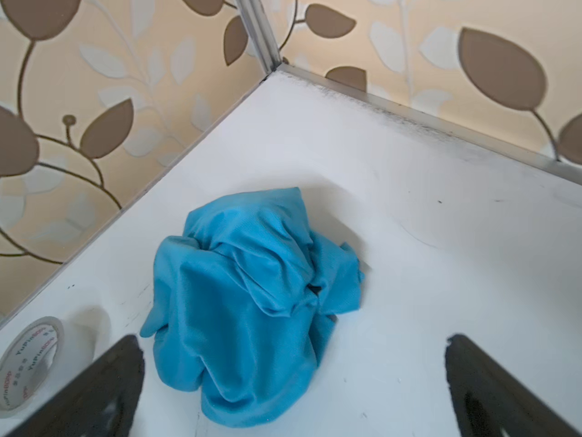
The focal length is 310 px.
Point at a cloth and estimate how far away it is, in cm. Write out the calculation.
Pixel: (255, 282)
Edge pixels: (180, 237), (317, 367)
Size in pixels = sqrt((317 - 180)**2 + (367 - 237)**2) = 189 px
Real size ~ 18.7 cm
Distance from the camera = focal length * real size / size in pixels = 310 * 18.7 / 189 = 30.7 cm
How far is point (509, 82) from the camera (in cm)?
34.2
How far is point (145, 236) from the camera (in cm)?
46.4
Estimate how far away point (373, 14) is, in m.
0.404
